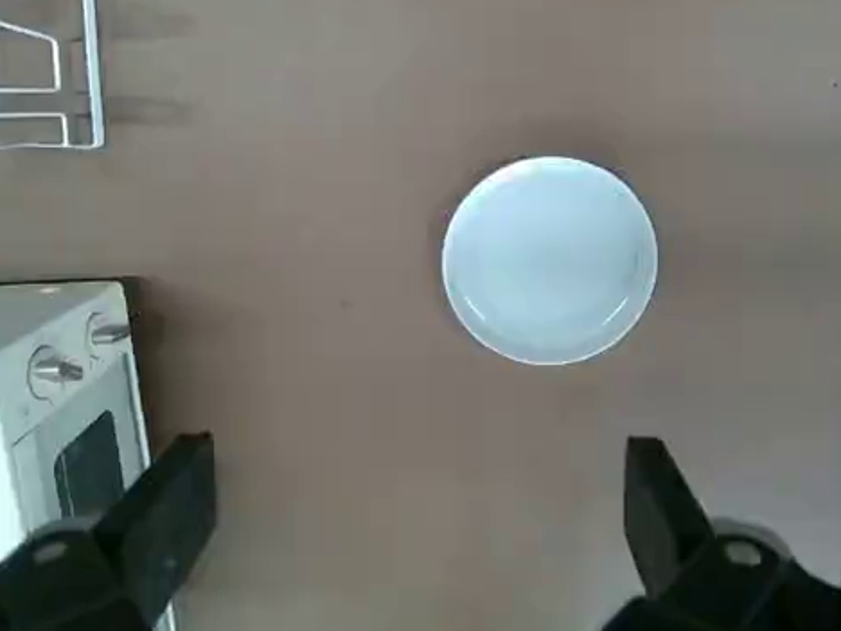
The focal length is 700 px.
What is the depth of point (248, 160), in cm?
61.0
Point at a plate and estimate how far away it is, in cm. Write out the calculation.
Position in the image: (548, 245)
Edges: (442, 260), (656, 260)
Apparent size = 656 - 442 = 214 px
True size ≈ 18.6 cm
Depth = focal length · true size / apparent size = 700 · 18.6 / 214 = 60.8 cm
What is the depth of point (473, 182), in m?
0.610
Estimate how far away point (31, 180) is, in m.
0.616
